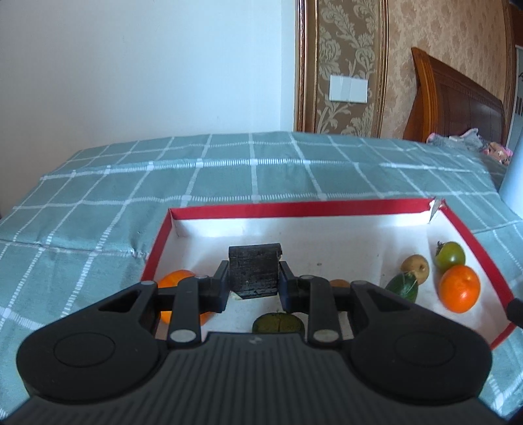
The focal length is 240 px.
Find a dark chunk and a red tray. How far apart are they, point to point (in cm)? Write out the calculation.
Dark chunk: at (255, 261), depth ≈ 13.3 cm
Red tray: at (294, 209), depth ≈ 23.9 cm
Gap in the image plane ≈ 4.8 cm
Depth gap = 23.9 − 13.3 = 10.6 cm
Straight-line distance = √(gap in the image plane² + depth gap²) = √(4.8² + 10.6²) = 11.6 cm
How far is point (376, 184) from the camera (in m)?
0.35
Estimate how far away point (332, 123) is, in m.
0.78
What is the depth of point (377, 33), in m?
0.64
